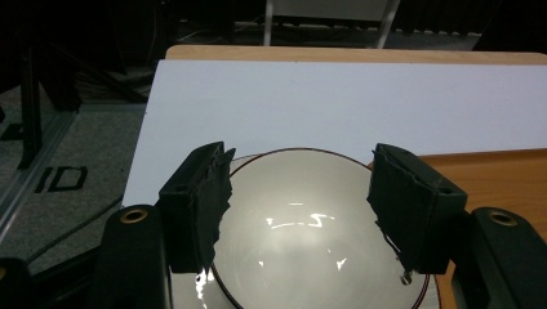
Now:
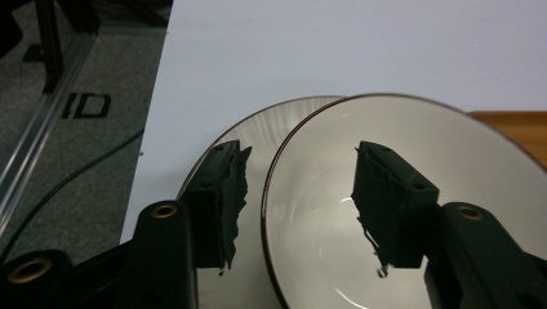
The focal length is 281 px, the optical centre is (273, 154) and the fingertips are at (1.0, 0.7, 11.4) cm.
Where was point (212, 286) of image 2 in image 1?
[183, 301]
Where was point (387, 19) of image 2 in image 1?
[327, 92]
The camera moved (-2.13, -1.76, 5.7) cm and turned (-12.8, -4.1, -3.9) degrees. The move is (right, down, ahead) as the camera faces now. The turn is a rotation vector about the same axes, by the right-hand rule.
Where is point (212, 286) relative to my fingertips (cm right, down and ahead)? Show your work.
In image 1: (183, 301)
Lens distortion: small
With the camera's turn undone = (183, 301) rotated by (12.8, 4.1, 3.9) degrees = (204, 221)
Shift in y = 221 − 286 = -65 px
Pixels from centre = 221 − 154 = 67 px
Depth = (focal length × move down − pixels from centre × move ahead) ÷ shift = (281 × (-1.76) − 67 × 5.7) ÷ (-65) = (-494.56 − 381.9) ÷ (-65) = -876.46 ÷ (-65) = 13.5 cm
Right of the camera = (x − centre x) × depth ÷ focal length = (212 − 273) × 13.5 ÷ 281 = -2.9 cm
Down from the camera = (y − centre y) × depth ÷ focal length = (286 − 154) × 13.5 ÷ 281 = 6.3 cm
From the fingertips = (right, down, depth) − fingertips = (-2.9, 6.3, 13.5) − (1.0, 0.7, 11.4) = (-3.9, 5.6, 2.1) cm
Between the fingers? no
